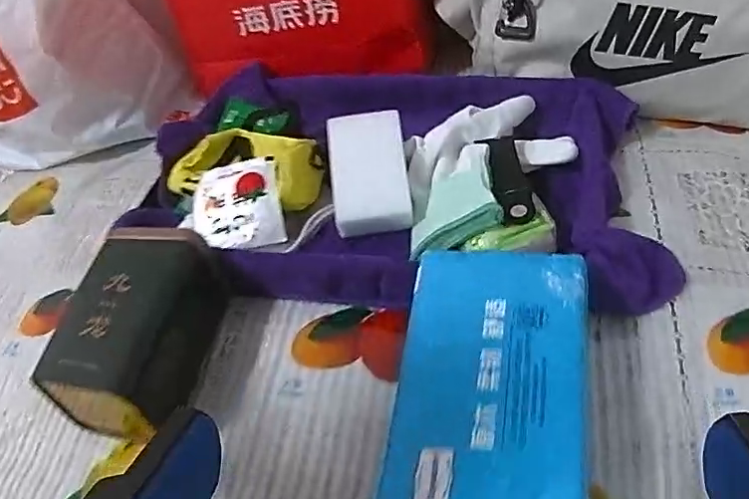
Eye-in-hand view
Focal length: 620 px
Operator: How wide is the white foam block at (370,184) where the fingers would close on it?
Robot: 5.2 cm
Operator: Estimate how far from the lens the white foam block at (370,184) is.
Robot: 39.9 cm
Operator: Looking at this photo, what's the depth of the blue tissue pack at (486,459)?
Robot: 24.1 cm
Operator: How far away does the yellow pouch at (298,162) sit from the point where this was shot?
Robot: 42.2 cm
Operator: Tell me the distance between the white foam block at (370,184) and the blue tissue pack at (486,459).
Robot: 21.5 cm
